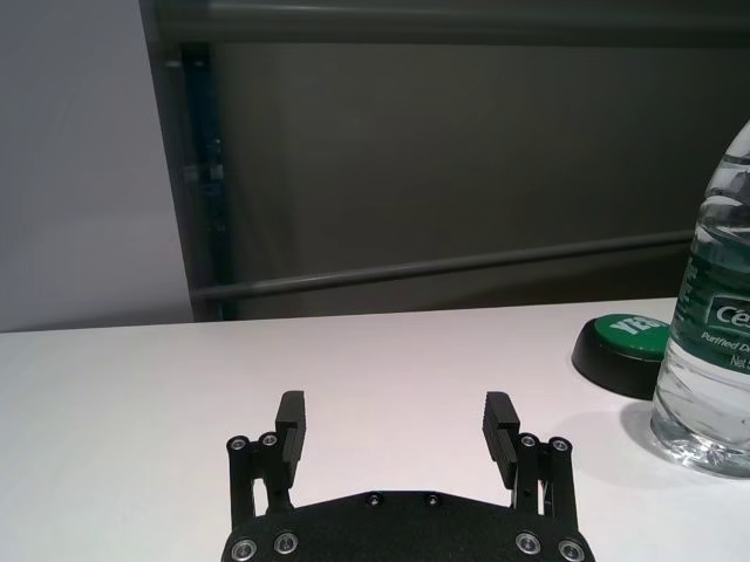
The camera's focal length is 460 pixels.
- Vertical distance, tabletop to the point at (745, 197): 0.156 m
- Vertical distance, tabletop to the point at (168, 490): 0.000 m
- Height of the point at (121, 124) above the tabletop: 0.190 m
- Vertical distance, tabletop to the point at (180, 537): 0.000 m
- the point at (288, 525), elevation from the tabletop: 0.119 m
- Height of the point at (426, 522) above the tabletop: 0.119 m
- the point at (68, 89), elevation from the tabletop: 0.219 m
